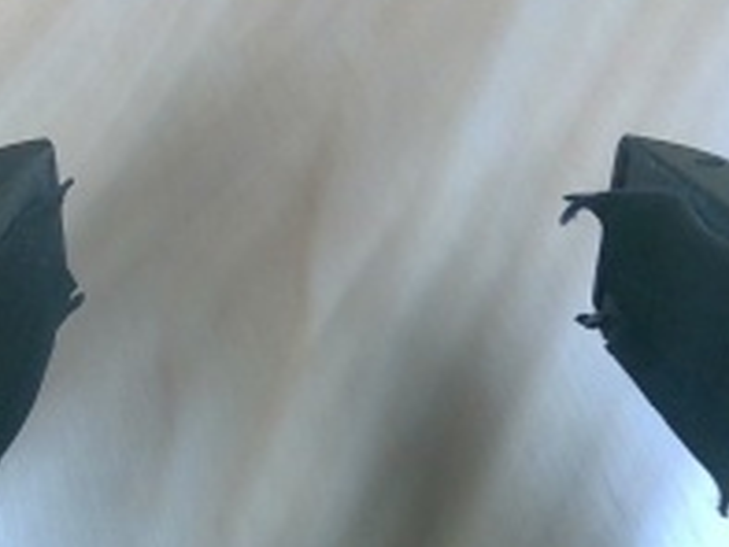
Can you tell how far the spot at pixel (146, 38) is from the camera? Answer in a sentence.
The camera depth at the spot at pixel (146, 38) is 0.16 meters.
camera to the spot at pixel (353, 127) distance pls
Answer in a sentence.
From the lens, the spot at pixel (353, 127) is about 0.16 meters away.
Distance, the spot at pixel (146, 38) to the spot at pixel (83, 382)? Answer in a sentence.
The segment joining the spot at pixel (146, 38) and the spot at pixel (83, 382) has a length of 0.07 meters.
